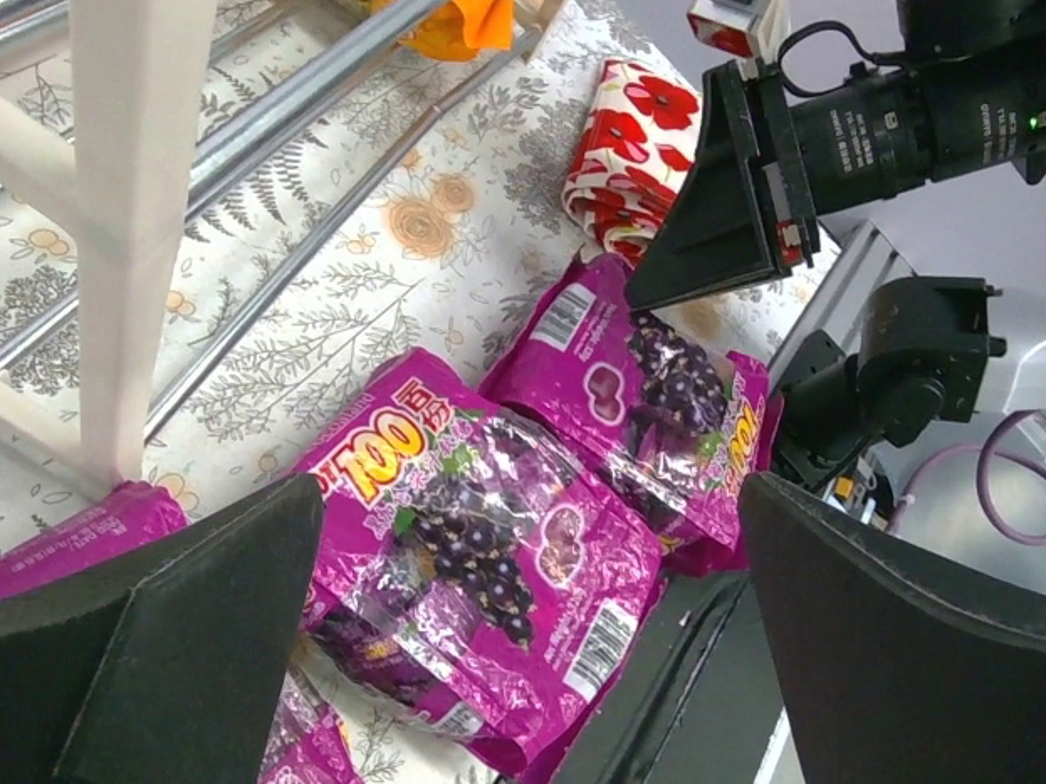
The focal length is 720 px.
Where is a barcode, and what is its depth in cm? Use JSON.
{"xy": [611, 632], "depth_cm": 32.0}
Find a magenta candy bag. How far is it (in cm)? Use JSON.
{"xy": [489, 566], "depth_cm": 30.6}
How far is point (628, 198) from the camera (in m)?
0.50
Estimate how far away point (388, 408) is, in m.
0.32
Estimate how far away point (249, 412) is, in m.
0.34
